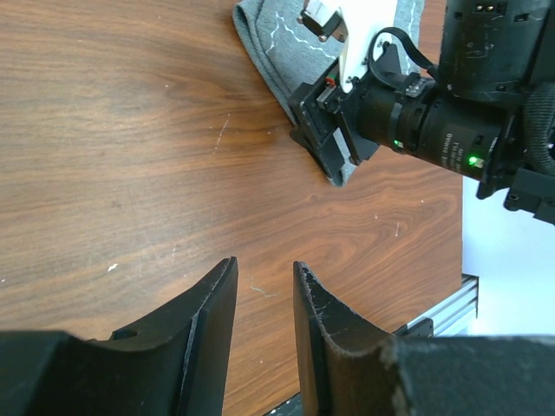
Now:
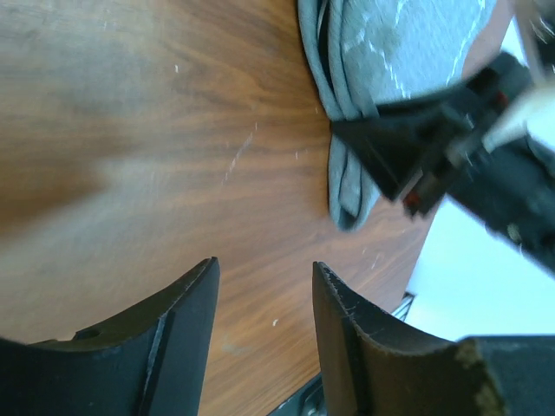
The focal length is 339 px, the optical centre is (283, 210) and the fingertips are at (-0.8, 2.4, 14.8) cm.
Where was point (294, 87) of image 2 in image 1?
[250, 86]
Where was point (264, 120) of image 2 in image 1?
[234, 110]
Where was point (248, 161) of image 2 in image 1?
[230, 139]
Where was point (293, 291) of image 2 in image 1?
[307, 246]
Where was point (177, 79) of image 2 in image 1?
[168, 91]
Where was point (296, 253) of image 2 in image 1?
[297, 211]
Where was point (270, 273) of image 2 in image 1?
[278, 226]
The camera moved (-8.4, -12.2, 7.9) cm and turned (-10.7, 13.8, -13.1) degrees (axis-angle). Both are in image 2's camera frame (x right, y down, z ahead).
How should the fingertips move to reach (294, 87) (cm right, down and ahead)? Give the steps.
Same point in image 1: (250, 86)
Lens distortion: small
With the camera's turn undone = (250, 86) rotated by (10.7, -13.8, 13.1) degrees = (199, -15)
Disparity in y = -15 - 87 = -102 px
Pixels from centre = -15 - 210 = -225 px
Depth = (focal length * move down - pixels from centre * move ahead) / disparity = (339 * (-12.2) - (-225) * 7.9) / (-102) = (-4135.8 - (-1777.5)) / (-102) = -2358.3 / (-102) = 23.1 cm
Right of the camera = (x - centre x) * depth / focal length = (294 - 283) * 23.1 / 339 = 0.7 cm
Down from the camera = (y - centre y) * depth / focal length = (87 - 210) * 23.1 / 339 = -8.4 cm
From the fingertips = (right, down, depth) - fingertips = (0.7, -8.4, 23.1) - (-0.8, 2.4, 14.8) = (1.5, -10.8, 8.3) cm
Is that point where the fingertips would close? no
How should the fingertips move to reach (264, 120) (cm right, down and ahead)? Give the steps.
Same point in image 1: (234, 110)
Lens distortion: small
With the camera's turn undone = (234, 110) rotated by (10.7, -13.8, 13.1) degrees = (175, 7)
Disparity in y = 7 - 120 = -113 px
Pixels from centre = 7 - 210 = -203 px
Depth = (focal length * move down - pixels from centre * move ahead) / disparity = (339 * (-12.2) - (-203) * 7.9) / (-113) = (-4135.8 - (-1603.7)) / (-113) = -2532.1 / (-113) = 22.4 cm
Right of the camera = (x - centre x) * depth / focal length = (264 - 283) * 22.4 / 339 = -1.3 cm
Down from the camera = (y - centre y) * depth / focal length = (120 - 210) * 22.4 / 339 = -5.9 cm
From the fingertips = (right, down, depth) - fingertips = (-1.3, -5.9, 22.4) - (-0.8, 2.4, 14.8) = (-0.5, -8.3, 7.6) cm
Is that point where the fingertips would close? no
